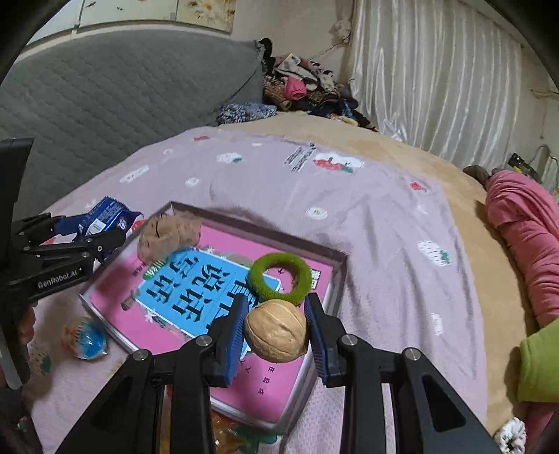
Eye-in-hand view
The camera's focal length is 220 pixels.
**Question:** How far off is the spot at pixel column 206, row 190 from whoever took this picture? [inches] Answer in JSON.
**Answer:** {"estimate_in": 16.1}

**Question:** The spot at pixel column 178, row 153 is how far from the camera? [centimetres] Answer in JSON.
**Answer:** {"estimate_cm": 56.4}

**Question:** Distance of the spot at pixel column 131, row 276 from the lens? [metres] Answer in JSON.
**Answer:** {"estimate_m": 0.256}

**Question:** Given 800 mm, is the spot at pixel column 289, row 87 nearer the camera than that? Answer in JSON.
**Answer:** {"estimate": false}

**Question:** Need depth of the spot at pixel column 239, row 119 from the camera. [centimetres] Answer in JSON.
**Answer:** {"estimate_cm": 98.6}

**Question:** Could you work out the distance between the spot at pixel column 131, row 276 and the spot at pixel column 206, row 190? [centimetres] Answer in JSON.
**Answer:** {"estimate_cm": 22.9}

